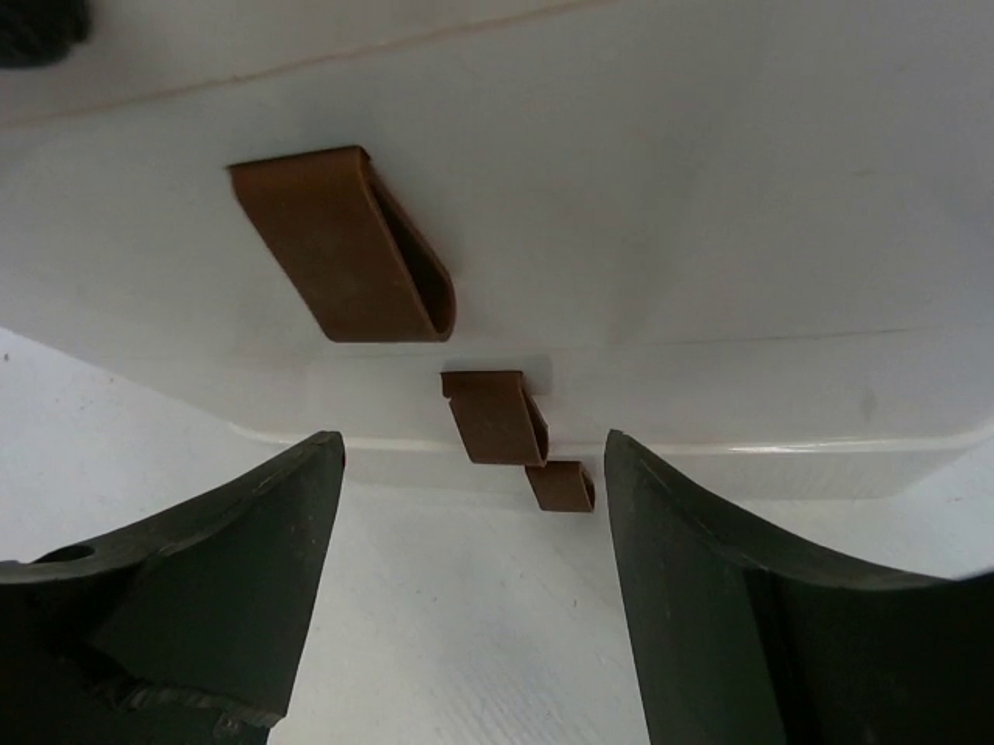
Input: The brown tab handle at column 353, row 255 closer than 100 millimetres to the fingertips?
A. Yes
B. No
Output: A
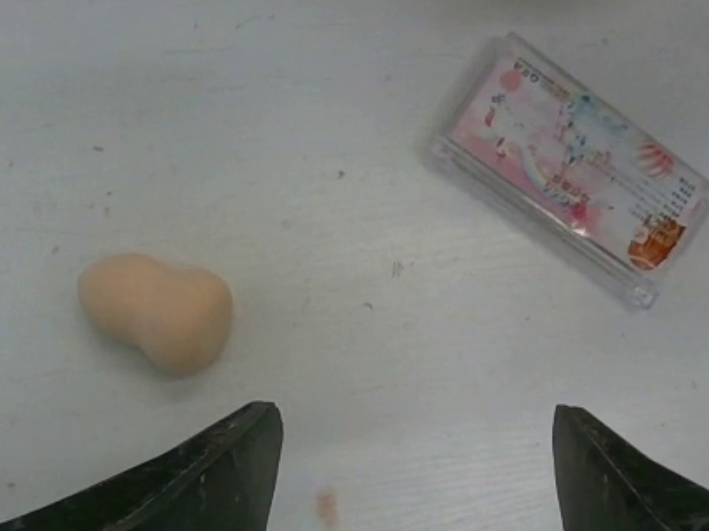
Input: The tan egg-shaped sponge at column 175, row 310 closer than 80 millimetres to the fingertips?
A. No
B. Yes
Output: A
